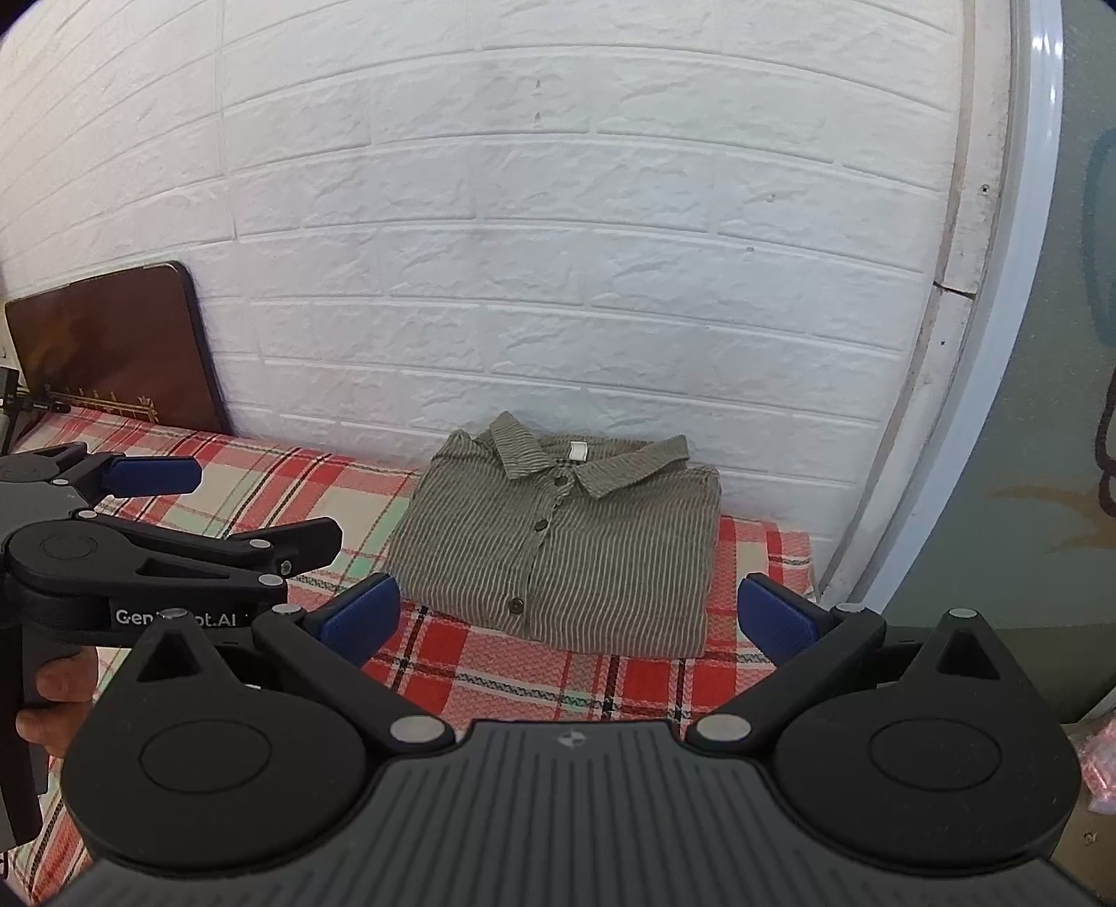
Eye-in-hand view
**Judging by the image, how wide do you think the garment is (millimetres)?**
234

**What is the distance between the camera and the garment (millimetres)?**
375

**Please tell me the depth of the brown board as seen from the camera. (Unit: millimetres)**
532

